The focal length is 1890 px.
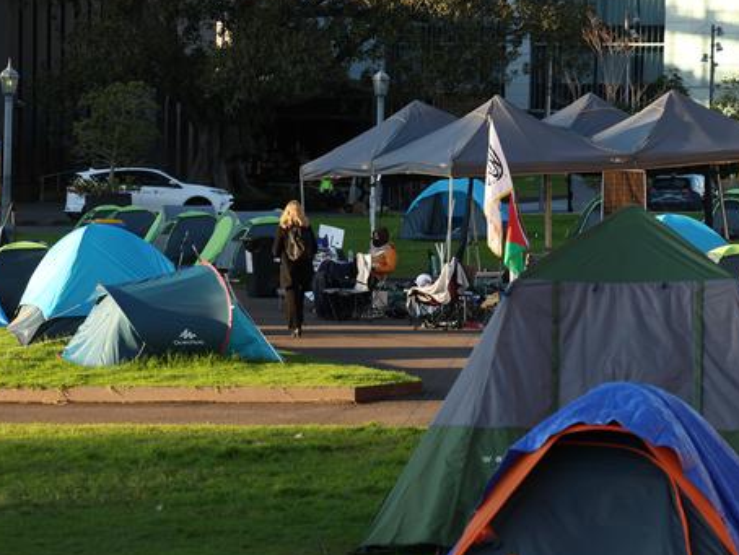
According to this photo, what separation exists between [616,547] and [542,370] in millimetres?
2750

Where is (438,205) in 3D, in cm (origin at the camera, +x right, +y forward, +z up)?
(170, 4645, 176)

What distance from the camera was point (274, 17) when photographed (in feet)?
194

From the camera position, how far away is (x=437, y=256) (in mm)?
29544

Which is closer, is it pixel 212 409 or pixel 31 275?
pixel 212 409

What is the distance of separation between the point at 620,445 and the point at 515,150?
63.1 ft

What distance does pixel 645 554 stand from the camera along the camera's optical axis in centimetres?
874

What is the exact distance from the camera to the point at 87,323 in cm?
2153

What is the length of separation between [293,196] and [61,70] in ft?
35.2

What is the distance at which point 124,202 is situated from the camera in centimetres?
4969

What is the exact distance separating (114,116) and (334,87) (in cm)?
1035

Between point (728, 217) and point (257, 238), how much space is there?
66.5 feet

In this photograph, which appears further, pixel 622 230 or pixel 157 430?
pixel 157 430

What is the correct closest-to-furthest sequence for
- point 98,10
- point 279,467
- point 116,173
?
point 279,467, point 116,173, point 98,10

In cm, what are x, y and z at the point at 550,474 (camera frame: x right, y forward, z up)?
(86, 898, -94)

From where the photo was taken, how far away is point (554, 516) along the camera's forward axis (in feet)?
29.3

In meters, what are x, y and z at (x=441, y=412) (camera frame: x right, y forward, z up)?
(0.44, 11.49, -0.82)

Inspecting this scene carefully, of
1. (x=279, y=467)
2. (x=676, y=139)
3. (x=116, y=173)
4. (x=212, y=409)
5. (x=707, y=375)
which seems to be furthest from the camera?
(x=116, y=173)

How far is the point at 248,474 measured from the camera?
14.1 metres

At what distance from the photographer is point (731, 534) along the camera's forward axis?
8.69m

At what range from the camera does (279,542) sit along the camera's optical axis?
38.0 ft

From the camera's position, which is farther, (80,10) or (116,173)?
(80,10)

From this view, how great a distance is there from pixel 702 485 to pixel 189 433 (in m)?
8.02
